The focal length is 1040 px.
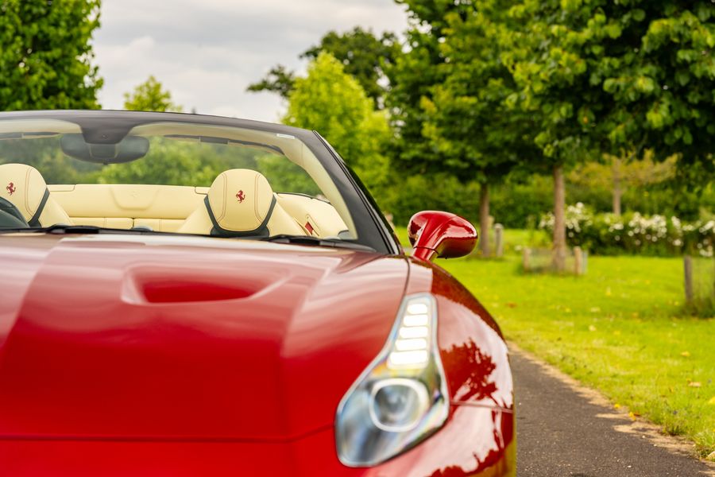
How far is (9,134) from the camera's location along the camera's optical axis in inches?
139

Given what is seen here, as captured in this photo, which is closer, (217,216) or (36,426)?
(36,426)

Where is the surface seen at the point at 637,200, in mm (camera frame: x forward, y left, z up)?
(46906, -12647, 1704)

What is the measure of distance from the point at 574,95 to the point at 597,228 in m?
21.7

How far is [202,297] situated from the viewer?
2.21 m

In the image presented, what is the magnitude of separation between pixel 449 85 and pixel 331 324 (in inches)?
1021

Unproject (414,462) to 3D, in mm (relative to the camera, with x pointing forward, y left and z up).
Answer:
(2037, -111, -439)

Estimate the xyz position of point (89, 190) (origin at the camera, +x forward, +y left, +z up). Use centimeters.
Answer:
(475, 123, 22)

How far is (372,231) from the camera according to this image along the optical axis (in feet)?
10.1

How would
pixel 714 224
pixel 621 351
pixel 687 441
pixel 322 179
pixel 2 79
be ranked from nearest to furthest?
pixel 322 179 < pixel 687 441 < pixel 621 351 < pixel 2 79 < pixel 714 224

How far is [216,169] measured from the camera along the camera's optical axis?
13.9ft

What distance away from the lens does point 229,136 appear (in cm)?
365

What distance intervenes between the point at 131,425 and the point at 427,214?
1.60m

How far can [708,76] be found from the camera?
11.2 meters

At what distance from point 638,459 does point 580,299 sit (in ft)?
38.8

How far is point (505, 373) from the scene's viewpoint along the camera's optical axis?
238 cm

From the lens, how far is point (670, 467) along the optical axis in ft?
17.1

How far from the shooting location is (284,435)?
79.6 inches

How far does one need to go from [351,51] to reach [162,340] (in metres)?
78.2

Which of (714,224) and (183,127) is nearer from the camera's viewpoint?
(183,127)

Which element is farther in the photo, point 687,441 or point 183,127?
point 687,441

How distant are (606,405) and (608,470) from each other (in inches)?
88.0

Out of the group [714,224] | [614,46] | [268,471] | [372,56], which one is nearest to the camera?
[268,471]
